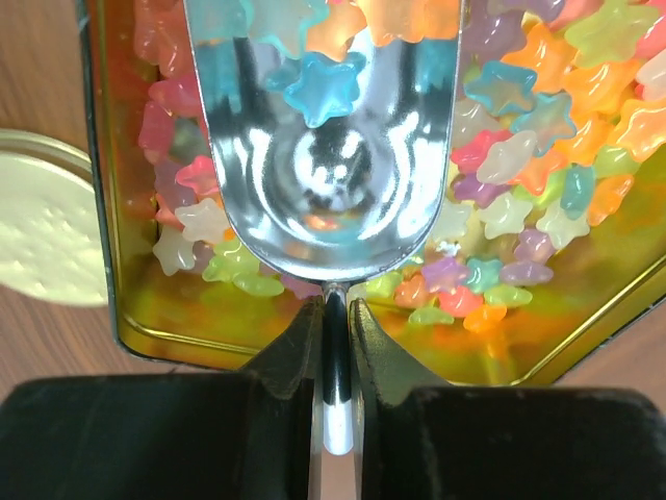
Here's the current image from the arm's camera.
* **range the surface at (247, 465) to the surface at (544, 394) (inches):** 1
* **the surface at (71, 244) distance to camera (inches):** 7
* **depth at the surface at (87, 479) (inches):** 1
* **the surface at (561, 119) z-depth (inches):** 5
* **measured distance the surface at (561, 119) to the surface at (87, 479) (inches):** 6
* **the surface at (348, 22) camera depth (inches):** 3
* **camera range to the surface at (231, 211) (inches):** 4
* **estimated 3D distance, the surface at (71, 244) to the surface at (348, 22) (inches):** 6
